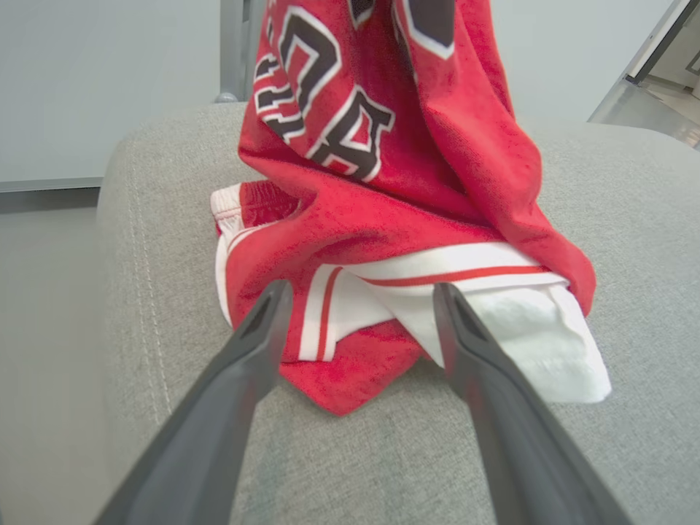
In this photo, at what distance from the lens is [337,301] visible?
0.161m

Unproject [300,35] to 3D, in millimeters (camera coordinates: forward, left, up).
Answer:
(114, 16, 73)

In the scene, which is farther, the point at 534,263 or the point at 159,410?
the point at 159,410

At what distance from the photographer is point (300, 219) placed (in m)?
0.135

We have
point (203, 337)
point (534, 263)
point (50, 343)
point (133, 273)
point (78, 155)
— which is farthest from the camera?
point (78, 155)

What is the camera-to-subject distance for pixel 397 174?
135 millimetres

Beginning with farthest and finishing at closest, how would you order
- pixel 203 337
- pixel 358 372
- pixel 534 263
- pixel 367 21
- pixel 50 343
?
pixel 50 343, pixel 203 337, pixel 358 372, pixel 534 263, pixel 367 21

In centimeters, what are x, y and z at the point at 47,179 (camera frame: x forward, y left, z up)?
(58.6, 50.8, 14.1)

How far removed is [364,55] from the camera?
124 mm

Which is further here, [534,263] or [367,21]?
[534,263]

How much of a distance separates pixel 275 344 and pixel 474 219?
9.0cm

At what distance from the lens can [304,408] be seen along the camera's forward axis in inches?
6.71

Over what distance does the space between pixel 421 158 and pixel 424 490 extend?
0.141 metres

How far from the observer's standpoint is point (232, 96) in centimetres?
60.0

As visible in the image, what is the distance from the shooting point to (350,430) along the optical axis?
167 mm

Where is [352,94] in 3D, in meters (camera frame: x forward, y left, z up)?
(0.122, -0.001, 0.058)

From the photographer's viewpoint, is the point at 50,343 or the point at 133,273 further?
the point at 50,343

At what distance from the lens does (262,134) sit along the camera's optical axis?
6.08 inches

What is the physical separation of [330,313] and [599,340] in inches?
7.57

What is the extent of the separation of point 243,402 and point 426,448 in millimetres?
122

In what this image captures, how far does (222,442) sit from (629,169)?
576mm

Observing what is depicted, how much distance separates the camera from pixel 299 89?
0.123 metres

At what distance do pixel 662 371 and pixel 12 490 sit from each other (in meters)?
0.619
